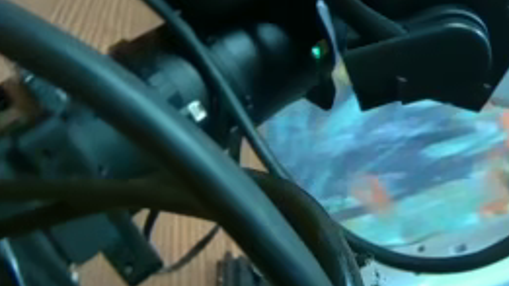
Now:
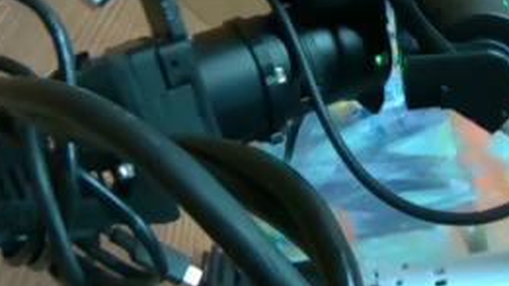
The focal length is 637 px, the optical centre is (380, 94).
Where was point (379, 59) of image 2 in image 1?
moved
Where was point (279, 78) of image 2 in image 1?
moved
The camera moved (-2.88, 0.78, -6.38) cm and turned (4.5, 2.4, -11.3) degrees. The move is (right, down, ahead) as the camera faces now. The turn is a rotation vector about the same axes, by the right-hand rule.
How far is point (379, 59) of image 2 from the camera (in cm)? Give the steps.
Same point in image 1: it moved, so can't triangulate
Depth ≈ 32.9 cm
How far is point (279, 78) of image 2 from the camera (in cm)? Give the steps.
Same point in image 1: it moved, so can't triangulate
Depth ≈ 30.1 cm
